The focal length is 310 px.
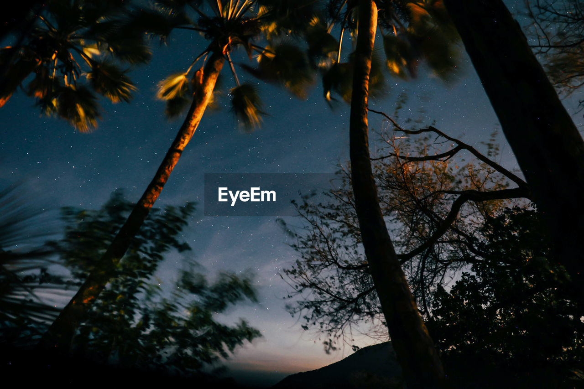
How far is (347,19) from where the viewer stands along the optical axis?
8.05 metres

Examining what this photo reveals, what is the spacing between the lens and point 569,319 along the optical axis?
368cm

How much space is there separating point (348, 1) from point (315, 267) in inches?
250

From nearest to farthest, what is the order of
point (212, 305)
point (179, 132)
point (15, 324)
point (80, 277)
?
point (15, 324) < point (80, 277) < point (212, 305) < point (179, 132)

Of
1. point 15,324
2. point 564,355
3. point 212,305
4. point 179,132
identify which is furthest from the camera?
point 179,132

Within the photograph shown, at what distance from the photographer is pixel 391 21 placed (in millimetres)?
7949

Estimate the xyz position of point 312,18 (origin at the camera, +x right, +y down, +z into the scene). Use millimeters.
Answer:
(522, -4536, 7969)

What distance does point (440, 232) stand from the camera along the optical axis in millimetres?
5316

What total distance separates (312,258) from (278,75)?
492cm

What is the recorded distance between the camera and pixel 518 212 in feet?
15.7

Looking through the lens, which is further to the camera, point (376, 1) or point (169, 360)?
point (376, 1)

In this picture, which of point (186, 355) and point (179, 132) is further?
point (179, 132)

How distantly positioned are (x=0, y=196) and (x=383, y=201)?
6151mm

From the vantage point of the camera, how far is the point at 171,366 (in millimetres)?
2123

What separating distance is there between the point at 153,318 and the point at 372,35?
5.91 meters

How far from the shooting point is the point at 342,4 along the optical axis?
25.1ft

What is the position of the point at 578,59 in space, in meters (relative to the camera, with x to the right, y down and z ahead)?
(4.85, -2.29, 5.25)

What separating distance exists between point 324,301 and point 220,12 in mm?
7514

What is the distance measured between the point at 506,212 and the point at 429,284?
1971 millimetres

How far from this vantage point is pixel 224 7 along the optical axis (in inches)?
318

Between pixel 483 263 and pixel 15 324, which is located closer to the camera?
pixel 15 324

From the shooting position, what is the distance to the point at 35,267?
4.98 feet

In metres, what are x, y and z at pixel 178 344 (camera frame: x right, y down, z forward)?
(-0.82, 1.08, 2.23)
